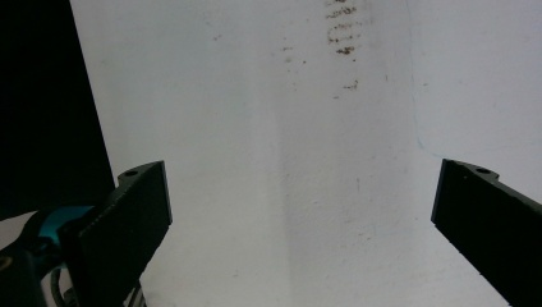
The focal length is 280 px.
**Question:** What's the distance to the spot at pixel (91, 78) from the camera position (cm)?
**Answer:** 25.4 cm.

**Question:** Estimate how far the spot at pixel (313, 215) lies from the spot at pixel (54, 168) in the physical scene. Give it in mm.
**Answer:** 285 mm

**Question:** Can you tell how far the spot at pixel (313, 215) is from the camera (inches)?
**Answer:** It's about 11.2 in away.

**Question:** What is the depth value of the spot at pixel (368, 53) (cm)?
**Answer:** It's roughly 26.0 cm from the lens.

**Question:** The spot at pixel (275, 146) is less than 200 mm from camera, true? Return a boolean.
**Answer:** False

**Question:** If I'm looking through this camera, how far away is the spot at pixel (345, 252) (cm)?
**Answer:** It's 29.2 cm away.

